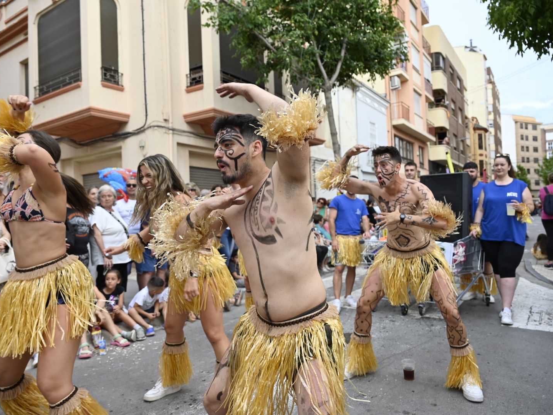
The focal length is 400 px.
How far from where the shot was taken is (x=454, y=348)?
3.39 metres

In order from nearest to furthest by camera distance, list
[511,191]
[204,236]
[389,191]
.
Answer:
[204,236] < [389,191] < [511,191]

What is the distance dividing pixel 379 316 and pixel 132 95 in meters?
9.51

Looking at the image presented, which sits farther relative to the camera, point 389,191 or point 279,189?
point 389,191

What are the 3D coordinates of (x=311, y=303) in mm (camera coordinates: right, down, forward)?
(178, 492, 2049)

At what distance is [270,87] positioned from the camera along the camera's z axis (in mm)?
14679

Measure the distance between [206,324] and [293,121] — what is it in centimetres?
210

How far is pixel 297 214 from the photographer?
200cm

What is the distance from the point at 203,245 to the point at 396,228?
7.15 feet

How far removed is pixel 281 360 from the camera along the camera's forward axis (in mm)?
1978

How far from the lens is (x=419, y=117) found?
26.5 meters

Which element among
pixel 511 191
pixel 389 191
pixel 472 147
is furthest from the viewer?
pixel 472 147

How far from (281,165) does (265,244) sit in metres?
0.42

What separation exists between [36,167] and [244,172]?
1.34 m

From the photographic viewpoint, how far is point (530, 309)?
570cm

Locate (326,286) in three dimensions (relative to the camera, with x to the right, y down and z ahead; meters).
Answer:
(0.96, 1.50, 7.65)

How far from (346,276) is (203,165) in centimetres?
776

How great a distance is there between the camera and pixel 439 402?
3183 mm

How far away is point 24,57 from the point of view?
1365 centimetres

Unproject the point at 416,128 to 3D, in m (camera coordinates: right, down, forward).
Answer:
(8.90, -4.98, 25.42)

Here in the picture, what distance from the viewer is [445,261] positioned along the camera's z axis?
146 inches

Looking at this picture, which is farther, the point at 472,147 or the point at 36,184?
the point at 472,147

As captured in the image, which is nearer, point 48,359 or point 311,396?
point 311,396
